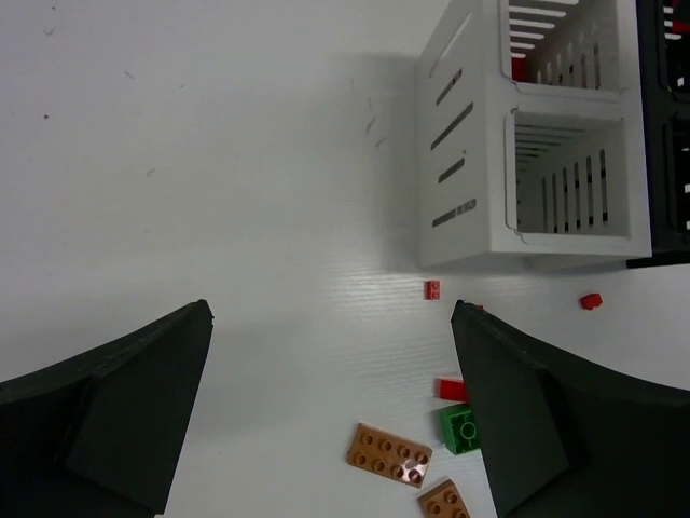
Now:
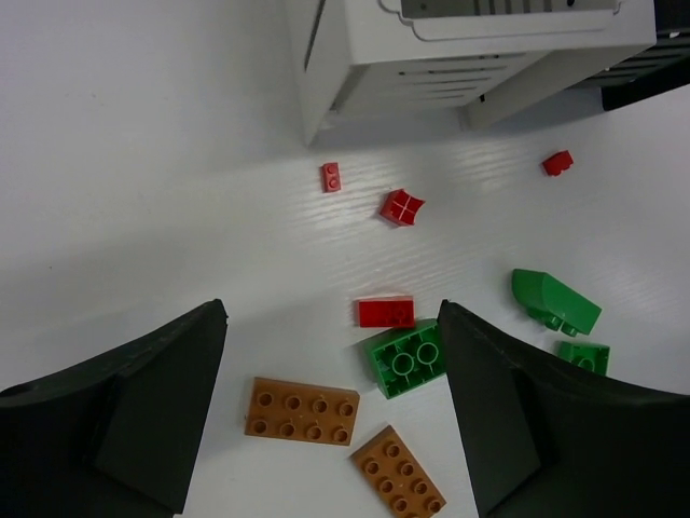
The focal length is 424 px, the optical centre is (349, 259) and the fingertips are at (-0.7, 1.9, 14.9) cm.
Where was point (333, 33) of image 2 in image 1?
[473, 227]
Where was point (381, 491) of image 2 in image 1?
out of view
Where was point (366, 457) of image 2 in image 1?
[431, 500]
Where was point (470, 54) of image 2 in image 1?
[548, 252]
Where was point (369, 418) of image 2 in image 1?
[437, 469]
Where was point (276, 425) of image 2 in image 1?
[372, 461]
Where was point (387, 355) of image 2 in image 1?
[457, 422]
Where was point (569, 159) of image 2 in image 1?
[600, 299]
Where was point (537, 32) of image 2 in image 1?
[585, 245]
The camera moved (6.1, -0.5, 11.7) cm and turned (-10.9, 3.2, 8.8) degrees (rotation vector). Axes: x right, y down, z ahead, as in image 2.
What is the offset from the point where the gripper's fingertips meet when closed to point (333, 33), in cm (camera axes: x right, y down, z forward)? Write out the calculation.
In image 1: (473, 227)
Lens distortion: small
Without the rotation = (473, 227) rotated by (10.9, -3.2, -8.8) degrees = (439, 128)
Parallax in x = 439 − 333 = 106 px
Pixels from centre = 439 − 349 = 90 px
Depth = (focal length × move right − pixels from centre × move ahead) ÷ parallax = (424 × 6.1 − 90 × 11.7) ÷ 106 = (2586.4 − 1053) ÷ 106 = 1533.4 ÷ 106 = 14.5 cm
Right of the camera = (x − centre x) × depth ÷ focal length = (333 − 349) × 14.5 ÷ 424 = -0.5 cm
Down from the camera = (y − centre y) × depth ÷ focal length = (33 − 259) × 14.5 ÷ 424 = -7.7 cm
From the fingertips = (right, down, depth) − fingertips = (-0.5, -7.7, 14.5) − (-0.7, 1.9, 14.9) = (0.2, -9.6, -0.4) cm
Is that point where the fingertips would close? no
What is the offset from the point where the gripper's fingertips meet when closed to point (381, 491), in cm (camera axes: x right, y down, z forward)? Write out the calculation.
In image 1: out of view, so can't triangulate
Depth ≈ 25.6 cm
Right of the camera = (x − centre x) × depth ÷ focal length = (381 − 349) × 25.6 ÷ 424 = 1.9 cm
Down from the camera = (y − centre y) × depth ÷ focal length = (491 − 259) × 25.6 ÷ 424 = 14.0 cm
From the fingertips = (right, down, depth) − fingertips = (1.9, 14.0, 25.6) − (-0.7, 1.9, 14.9) = (2.6, 12.1, 10.7) cm
Is that point where the fingertips would close? no
